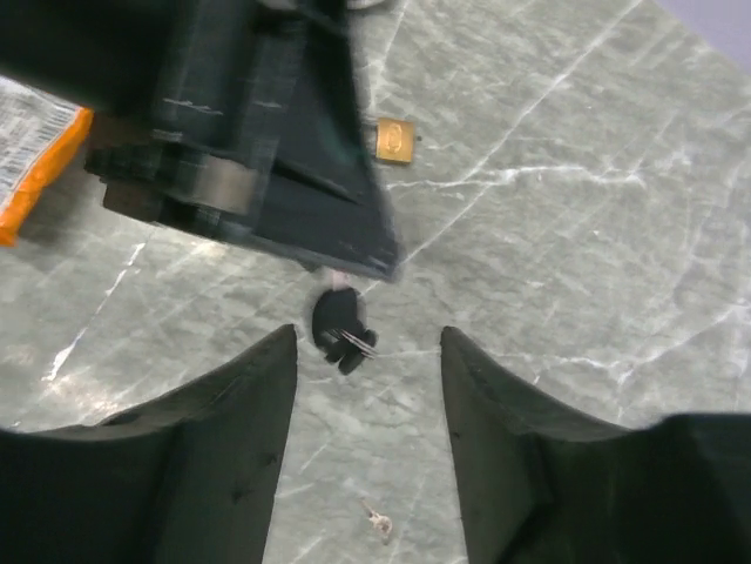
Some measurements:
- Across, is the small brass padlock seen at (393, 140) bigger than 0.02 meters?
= yes
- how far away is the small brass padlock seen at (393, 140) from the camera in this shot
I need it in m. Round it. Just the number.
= 0.39
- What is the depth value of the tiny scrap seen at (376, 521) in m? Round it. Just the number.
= 0.36
